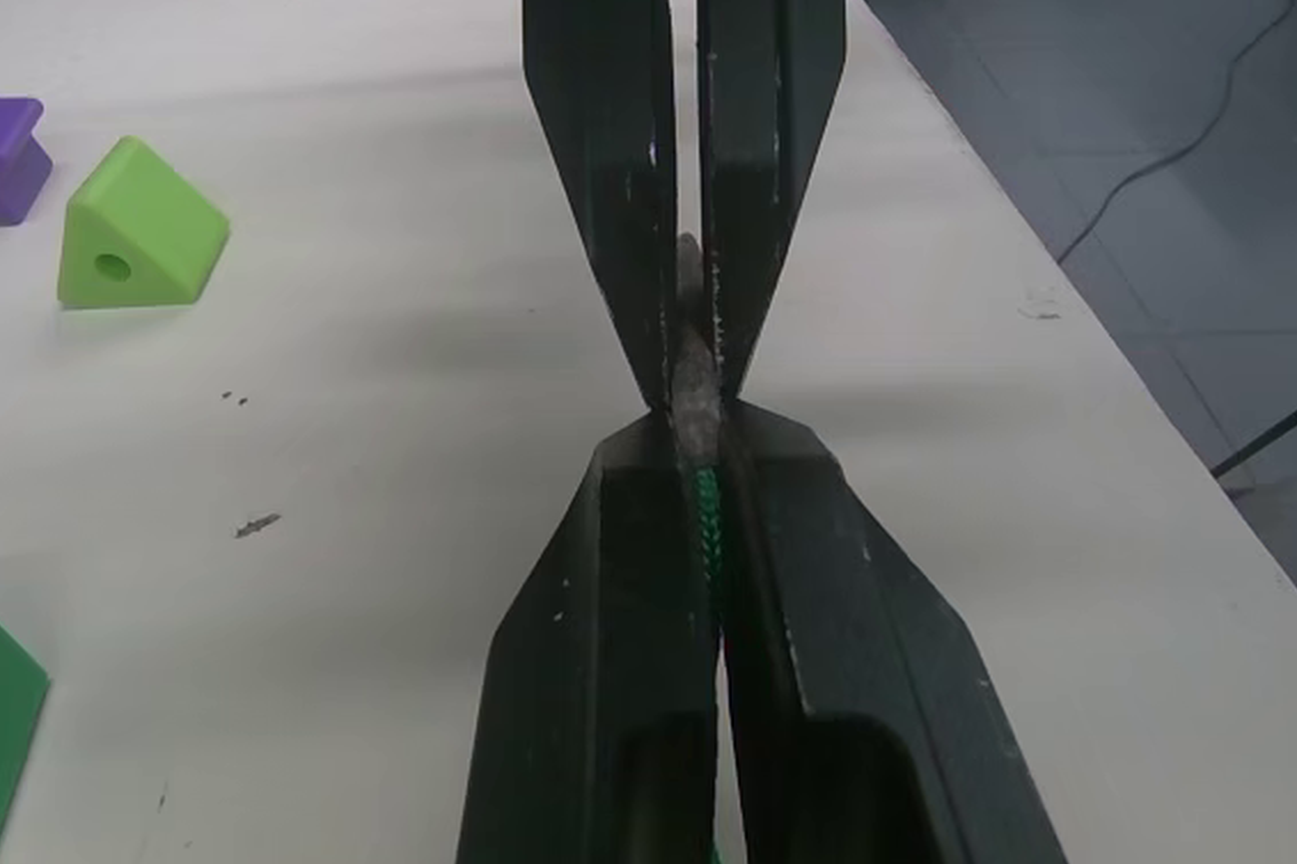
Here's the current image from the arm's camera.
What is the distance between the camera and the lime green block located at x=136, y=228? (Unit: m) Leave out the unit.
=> 0.198
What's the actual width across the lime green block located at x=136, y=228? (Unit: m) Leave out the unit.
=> 0.037
